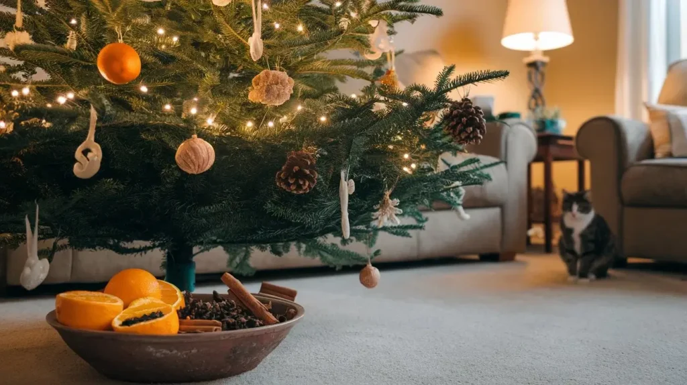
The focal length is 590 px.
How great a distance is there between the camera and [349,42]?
114 cm

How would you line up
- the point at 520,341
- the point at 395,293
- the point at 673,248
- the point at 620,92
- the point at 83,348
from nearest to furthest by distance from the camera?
1. the point at 83,348
2. the point at 520,341
3. the point at 395,293
4. the point at 673,248
5. the point at 620,92

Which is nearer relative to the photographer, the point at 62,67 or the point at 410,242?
the point at 62,67

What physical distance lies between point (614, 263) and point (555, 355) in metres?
1.48

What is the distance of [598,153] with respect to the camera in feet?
7.90

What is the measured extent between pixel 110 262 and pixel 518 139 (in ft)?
5.58

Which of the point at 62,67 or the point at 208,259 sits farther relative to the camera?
the point at 208,259

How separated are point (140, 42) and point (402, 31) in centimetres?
266

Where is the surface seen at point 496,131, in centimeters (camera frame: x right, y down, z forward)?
(65, -26, 251)

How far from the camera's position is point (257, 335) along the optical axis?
0.85 meters

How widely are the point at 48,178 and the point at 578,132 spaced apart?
214 centimetres

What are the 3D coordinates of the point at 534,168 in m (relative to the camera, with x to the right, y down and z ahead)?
(1.25, -0.16, 3.88)

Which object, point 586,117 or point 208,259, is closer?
point 208,259

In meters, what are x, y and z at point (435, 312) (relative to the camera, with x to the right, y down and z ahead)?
(0.22, 0.29, 1.43)

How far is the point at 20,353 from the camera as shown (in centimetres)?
106

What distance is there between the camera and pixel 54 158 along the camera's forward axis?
3.16 ft

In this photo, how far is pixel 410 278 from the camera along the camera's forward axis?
2016 mm

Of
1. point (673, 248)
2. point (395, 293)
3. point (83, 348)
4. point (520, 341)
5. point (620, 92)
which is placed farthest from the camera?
point (620, 92)

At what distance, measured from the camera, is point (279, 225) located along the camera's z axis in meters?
1.06

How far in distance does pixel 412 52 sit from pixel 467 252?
1196mm

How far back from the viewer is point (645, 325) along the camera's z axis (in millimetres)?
1308

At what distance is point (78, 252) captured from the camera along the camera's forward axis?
168 cm

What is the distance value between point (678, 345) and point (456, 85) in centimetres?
72
